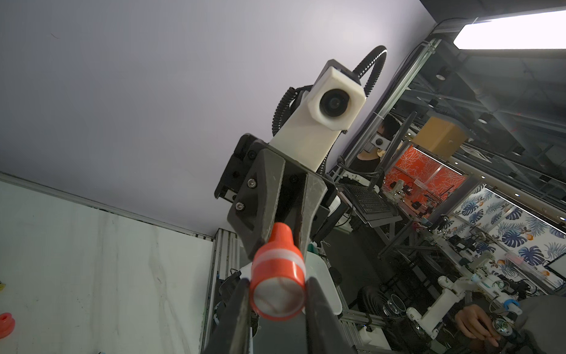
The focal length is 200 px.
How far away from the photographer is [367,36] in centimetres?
59.0

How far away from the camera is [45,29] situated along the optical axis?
46.0 cm

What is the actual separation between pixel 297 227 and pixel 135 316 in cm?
55.8

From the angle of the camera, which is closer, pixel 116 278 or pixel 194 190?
pixel 116 278

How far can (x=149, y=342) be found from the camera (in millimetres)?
452

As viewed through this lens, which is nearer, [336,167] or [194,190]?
[194,190]

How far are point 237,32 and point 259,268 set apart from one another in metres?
0.599

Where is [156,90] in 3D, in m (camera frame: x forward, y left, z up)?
(0.559, 0.349, 0.225)

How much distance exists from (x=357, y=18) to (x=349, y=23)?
0.024 meters

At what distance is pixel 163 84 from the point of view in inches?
21.83

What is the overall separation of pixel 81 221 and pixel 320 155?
722 mm

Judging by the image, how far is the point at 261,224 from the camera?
117mm

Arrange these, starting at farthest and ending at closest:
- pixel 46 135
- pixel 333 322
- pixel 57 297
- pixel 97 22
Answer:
pixel 46 135, pixel 97 22, pixel 57 297, pixel 333 322

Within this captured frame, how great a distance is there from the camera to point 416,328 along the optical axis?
848 mm

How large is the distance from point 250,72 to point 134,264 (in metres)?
0.593

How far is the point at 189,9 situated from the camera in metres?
0.490

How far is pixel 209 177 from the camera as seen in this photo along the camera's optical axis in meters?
0.713

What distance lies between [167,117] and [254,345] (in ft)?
2.177

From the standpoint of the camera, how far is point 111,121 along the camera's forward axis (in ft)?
1.882

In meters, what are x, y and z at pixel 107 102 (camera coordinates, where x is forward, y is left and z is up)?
(0.551, 0.480, 0.192)

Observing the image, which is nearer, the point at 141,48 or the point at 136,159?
the point at 141,48

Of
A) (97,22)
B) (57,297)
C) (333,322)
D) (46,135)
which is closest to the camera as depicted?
(333,322)

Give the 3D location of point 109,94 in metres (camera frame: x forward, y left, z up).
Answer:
(0.542, 0.470, 0.209)
